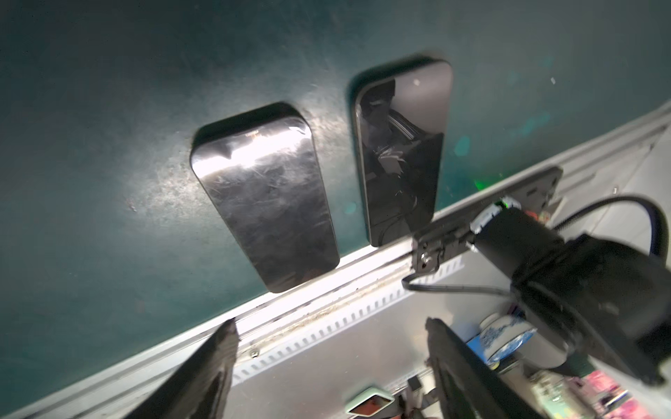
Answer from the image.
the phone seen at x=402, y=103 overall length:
14.2 cm
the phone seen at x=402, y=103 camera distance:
15.5 cm
